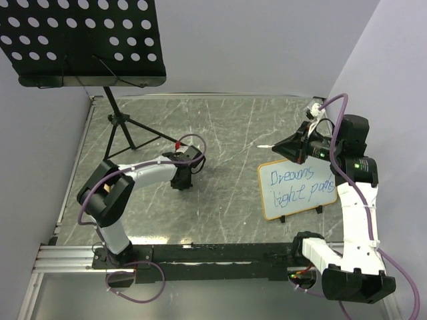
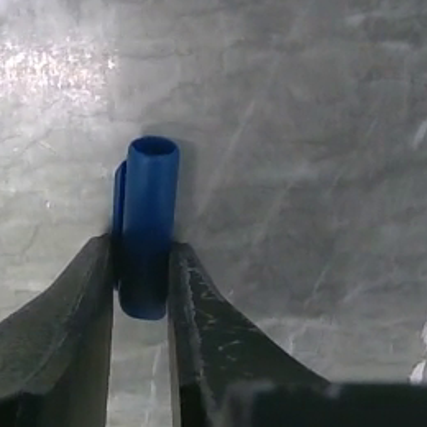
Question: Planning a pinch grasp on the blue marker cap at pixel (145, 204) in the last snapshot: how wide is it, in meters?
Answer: 0.014 m

